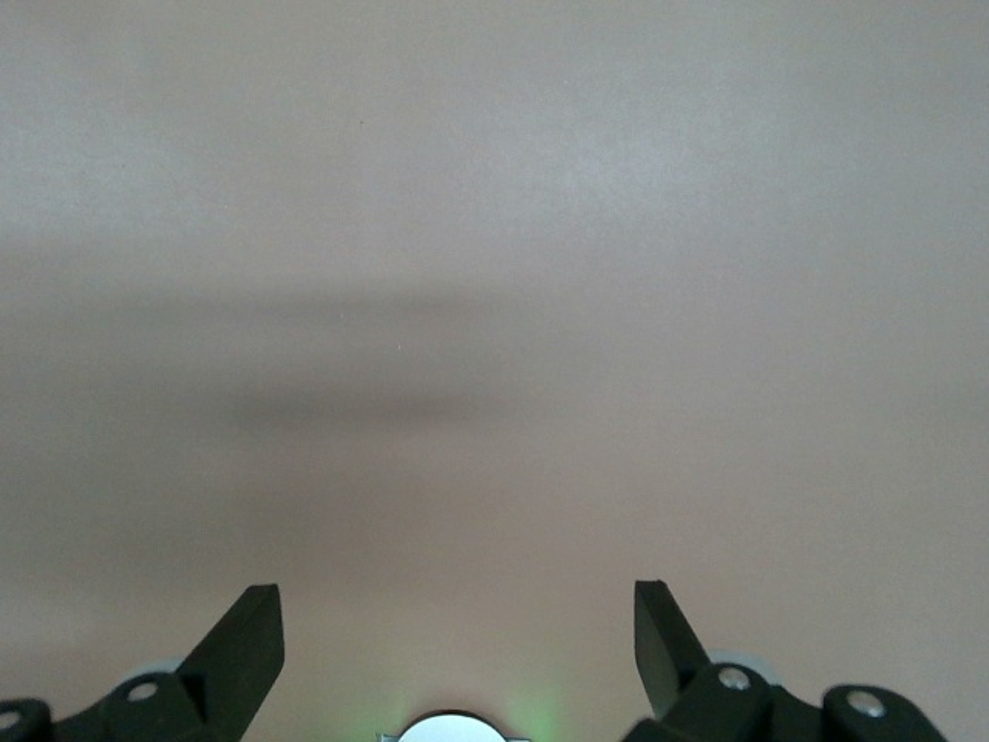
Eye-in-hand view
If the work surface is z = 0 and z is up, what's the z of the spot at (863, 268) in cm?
Its height is 0.0 cm.
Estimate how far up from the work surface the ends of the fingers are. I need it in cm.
The drop is 45.0 cm.
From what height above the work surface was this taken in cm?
It's 59.3 cm up.
